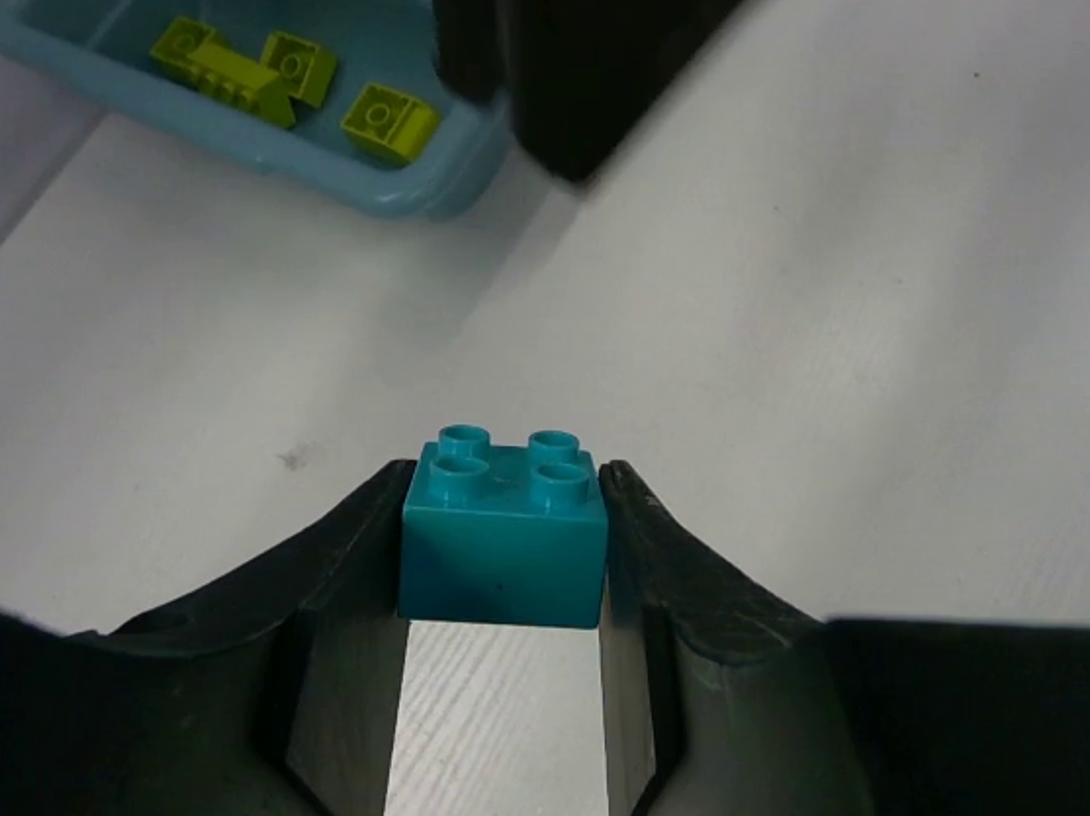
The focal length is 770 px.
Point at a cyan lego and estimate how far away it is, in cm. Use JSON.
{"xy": [507, 531], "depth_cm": 11.1}
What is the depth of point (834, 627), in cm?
3.5
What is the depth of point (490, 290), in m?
0.394
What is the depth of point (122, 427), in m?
0.406
